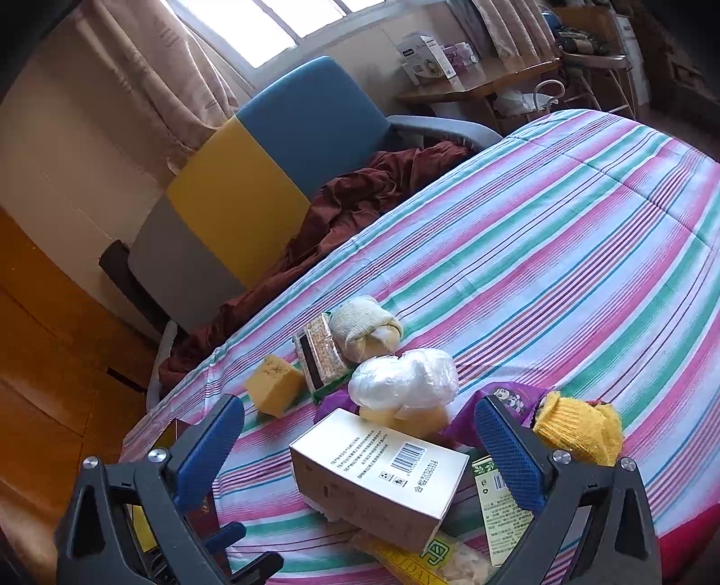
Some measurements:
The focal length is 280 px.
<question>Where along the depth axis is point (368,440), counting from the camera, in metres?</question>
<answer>Maybe 0.158 metres.</answer>
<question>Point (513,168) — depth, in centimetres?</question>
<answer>30.8 centimetres from the camera.</answer>
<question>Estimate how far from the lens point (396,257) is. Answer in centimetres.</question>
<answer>Somewhere near 34.1 centimetres.</answer>
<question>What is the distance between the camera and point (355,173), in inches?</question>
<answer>The camera is 21.5 inches from point (355,173).</answer>
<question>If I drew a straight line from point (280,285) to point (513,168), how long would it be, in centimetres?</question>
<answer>Around 41.9 centimetres, point to point.</answer>
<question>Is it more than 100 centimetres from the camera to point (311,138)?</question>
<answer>No.</answer>
